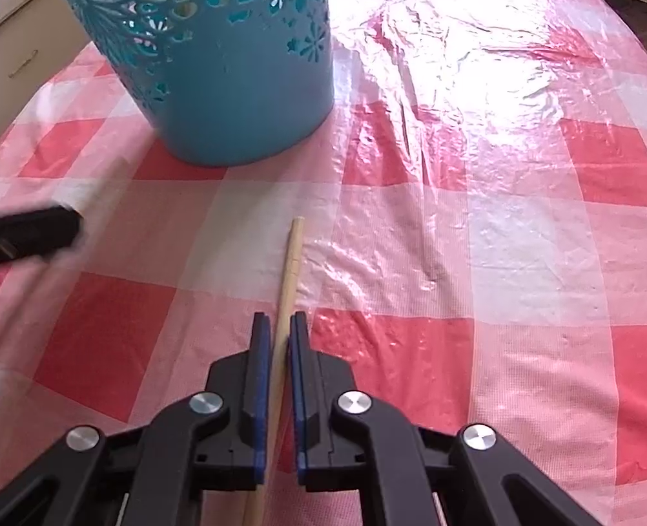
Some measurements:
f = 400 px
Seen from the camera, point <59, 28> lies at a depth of 37.8 in.
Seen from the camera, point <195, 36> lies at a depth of 4.7 in.
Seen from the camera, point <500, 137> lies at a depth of 6.7 in.
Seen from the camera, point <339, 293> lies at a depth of 5.5 in.
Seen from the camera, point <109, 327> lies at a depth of 5.6 in.
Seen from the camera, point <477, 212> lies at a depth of 5.9 in.
